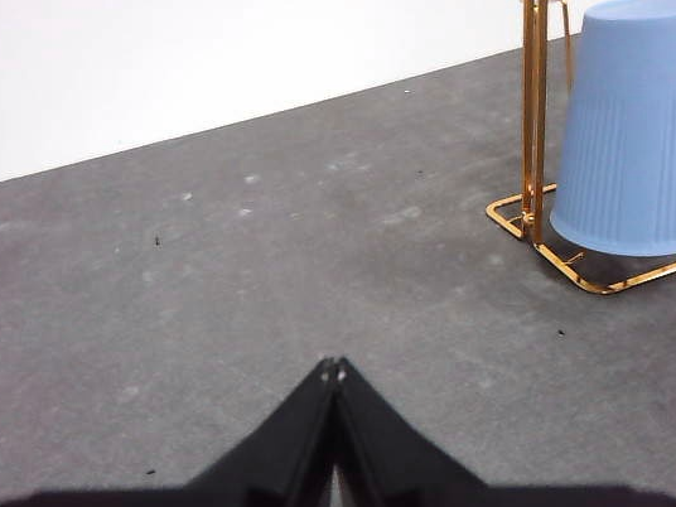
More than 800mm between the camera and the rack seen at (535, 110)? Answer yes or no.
no
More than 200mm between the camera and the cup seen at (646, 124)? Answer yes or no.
yes
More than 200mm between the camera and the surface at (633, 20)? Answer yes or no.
yes
